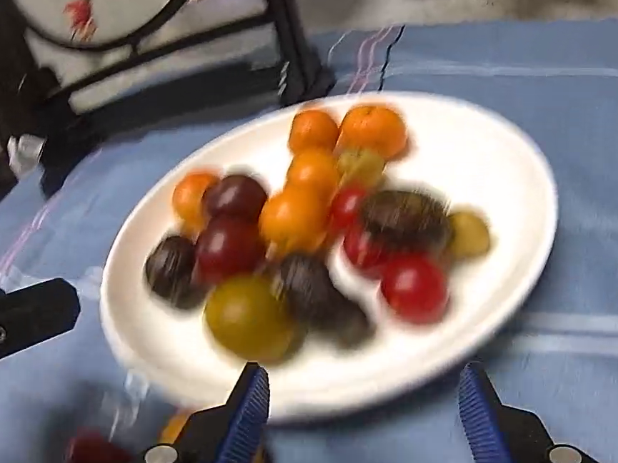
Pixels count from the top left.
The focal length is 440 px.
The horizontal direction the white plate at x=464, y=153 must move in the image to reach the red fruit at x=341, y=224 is left.
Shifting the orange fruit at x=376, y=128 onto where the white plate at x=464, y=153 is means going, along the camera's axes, 5.6 cm right, 1.8 cm down and 0.6 cm back.
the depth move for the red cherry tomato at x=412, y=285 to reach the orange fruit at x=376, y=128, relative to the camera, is farther
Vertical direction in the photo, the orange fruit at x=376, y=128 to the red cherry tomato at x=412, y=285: down.
